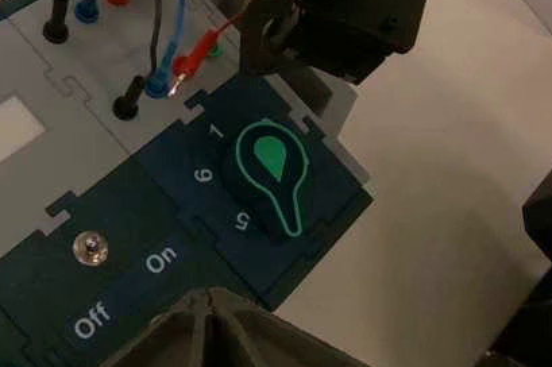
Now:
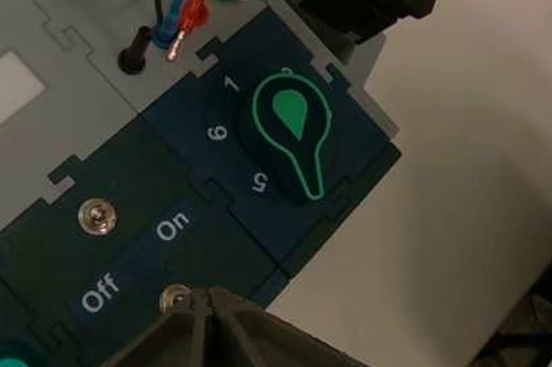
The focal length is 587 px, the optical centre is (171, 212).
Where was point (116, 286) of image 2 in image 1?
[107, 314]
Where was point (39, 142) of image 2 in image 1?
[38, 178]
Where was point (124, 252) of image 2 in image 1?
[115, 283]
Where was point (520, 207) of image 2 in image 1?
[486, 257]
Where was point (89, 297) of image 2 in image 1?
[81, 324]
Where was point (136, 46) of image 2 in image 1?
[130, 94]
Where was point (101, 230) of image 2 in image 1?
[94, 260]
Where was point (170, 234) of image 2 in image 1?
[159, 266]
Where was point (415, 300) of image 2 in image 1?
[390, 343]
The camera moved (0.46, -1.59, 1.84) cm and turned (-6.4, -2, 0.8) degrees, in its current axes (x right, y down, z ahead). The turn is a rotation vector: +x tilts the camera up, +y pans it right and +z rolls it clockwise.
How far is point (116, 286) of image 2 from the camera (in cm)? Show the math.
In image 1: (107, 314)
Lens distortion: small
With the camera's turn undone = (107, 314) rotated by (6.4, 2, -0.8) degrees = (129, 248)
Parallax in y = 248 − 286 = -38 px
Pixels from centre = 248 − 212 = 36 px
Depth = (focal length × move down − pixels from centre × move ahead) ÷ parallax = (587 × (-1.59) − 36 × 1.84) ÷ (-38) = (-933.33 − 66.24) ÷ (-38) = -999.57 ÷ (-38) = 26.3 cm
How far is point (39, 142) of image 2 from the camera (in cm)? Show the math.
In image 1: (38, 178)
Lens distortion: small
With the camera's turn undone = (38, 178) rotated by (6.4, 2, -0.8) degrees = (57, 114)
Parallax in y = 114 − 142 = -28 px
Pixels from centre = 114 − 212 = -98 px
Depth = (focal length × move down − pixels from centre × move ahead) ÷ parallax = (587 × (-1.59) − (-98) × 1.84) ÷ (-28) = (-933.33 − (-180.32)) ÷ (-28) = -753.01 ÷ (-28) = 26.9 cm
